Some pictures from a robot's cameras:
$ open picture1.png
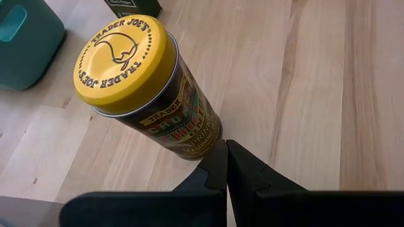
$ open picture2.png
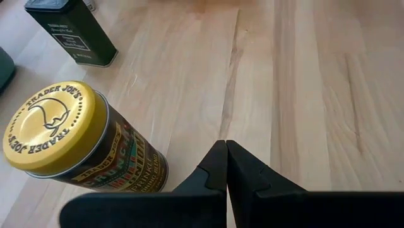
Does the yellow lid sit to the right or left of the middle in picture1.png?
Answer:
Left
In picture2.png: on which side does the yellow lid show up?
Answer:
Left
